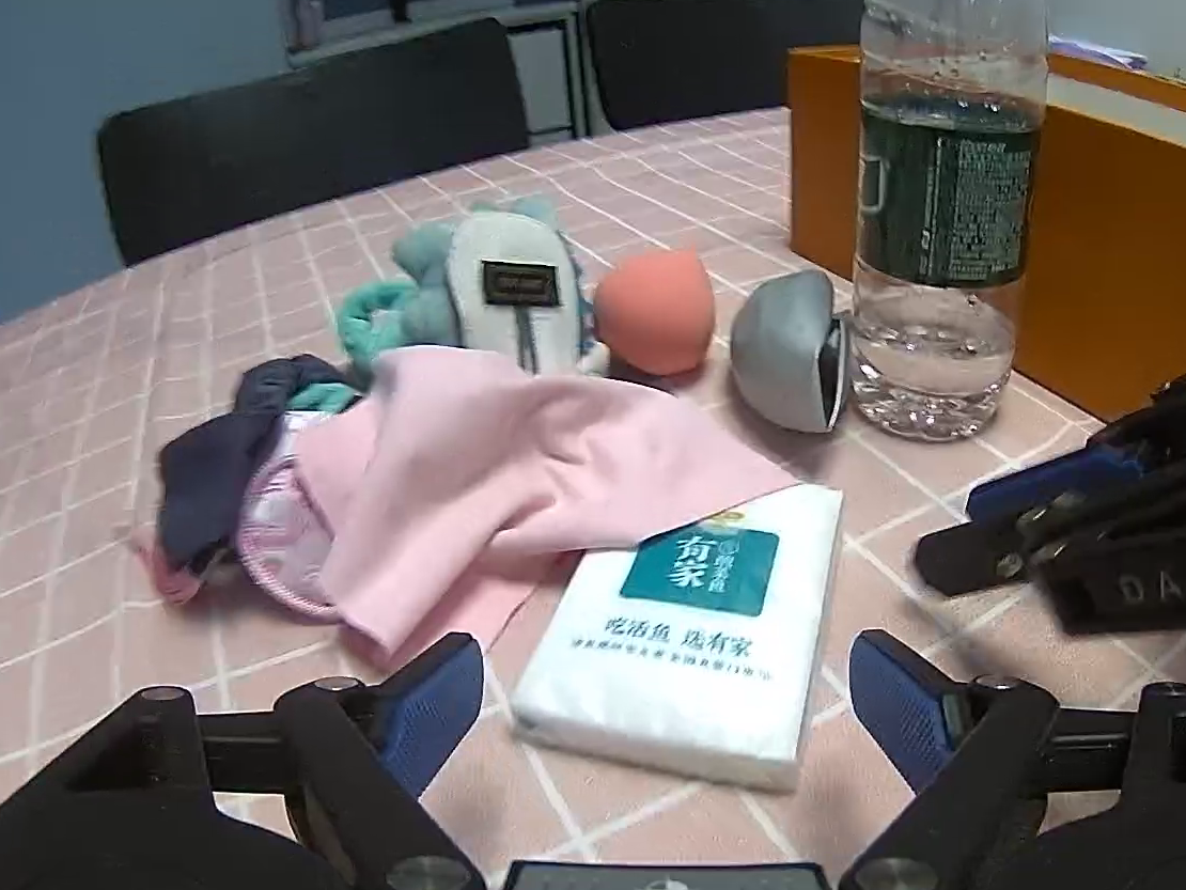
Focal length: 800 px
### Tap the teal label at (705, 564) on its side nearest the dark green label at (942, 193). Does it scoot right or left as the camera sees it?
Left.

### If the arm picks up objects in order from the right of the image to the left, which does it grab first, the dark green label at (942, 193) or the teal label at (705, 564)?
The dark green label.

